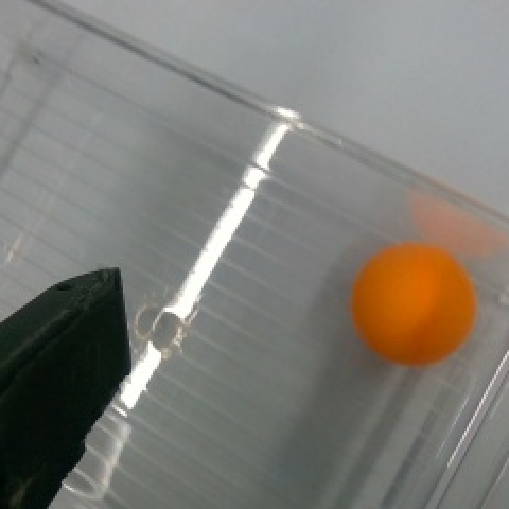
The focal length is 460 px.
Q: Would you mind estimating how wide the small orange ball is?
A: Roughly 4cm
